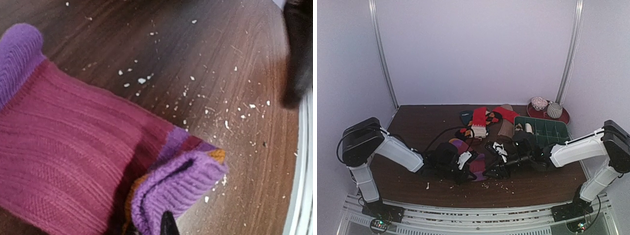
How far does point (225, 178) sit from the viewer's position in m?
0.14

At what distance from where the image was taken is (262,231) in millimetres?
133

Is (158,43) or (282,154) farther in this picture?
(282,154)

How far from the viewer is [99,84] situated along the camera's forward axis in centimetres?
12.1

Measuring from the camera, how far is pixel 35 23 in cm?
11.5

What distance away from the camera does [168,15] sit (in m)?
0.17

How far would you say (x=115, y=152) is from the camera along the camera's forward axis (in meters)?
0.09

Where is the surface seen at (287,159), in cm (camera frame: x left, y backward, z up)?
(-13.8, -17.7, -4.3)

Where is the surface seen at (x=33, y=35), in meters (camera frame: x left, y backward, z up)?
(0.066, -0.087, 0.044)

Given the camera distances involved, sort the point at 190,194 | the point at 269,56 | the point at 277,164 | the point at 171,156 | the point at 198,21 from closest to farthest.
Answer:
the point at 190,194 → the point at 171,156 → the point at 277,164 → the point at 198,21 → the point at 269,56

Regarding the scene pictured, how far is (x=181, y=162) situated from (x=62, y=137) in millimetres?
55

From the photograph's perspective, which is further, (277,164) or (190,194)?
(277,164)

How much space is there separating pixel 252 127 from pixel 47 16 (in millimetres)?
193

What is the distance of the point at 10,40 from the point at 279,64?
0.997ft

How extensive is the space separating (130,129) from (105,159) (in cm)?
2.3

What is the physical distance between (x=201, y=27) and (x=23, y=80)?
0.562 feet

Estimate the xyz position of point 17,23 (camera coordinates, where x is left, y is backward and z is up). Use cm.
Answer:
(10.0, -10.9, 6.8)

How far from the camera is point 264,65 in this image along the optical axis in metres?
0.22

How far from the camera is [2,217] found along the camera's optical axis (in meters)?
0.07

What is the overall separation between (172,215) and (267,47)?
0.860 feet

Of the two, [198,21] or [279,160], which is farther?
[198,21]

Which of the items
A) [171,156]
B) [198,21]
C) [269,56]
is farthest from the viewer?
[269,56]

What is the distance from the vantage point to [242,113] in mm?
167
